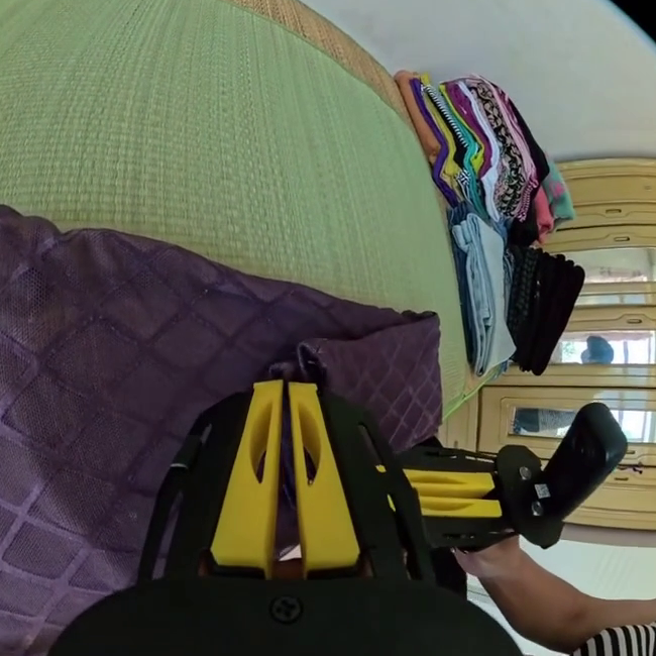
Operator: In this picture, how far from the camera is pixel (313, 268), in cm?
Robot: 38.4 cm.
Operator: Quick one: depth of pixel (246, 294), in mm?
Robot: 247 mm.
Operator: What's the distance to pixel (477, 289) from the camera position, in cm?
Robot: 88.6 cm.
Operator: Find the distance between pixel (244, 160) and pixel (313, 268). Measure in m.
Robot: 0.168 m.
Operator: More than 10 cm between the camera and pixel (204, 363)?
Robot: Yes.
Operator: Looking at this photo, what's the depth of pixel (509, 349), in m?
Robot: 1.143 m.
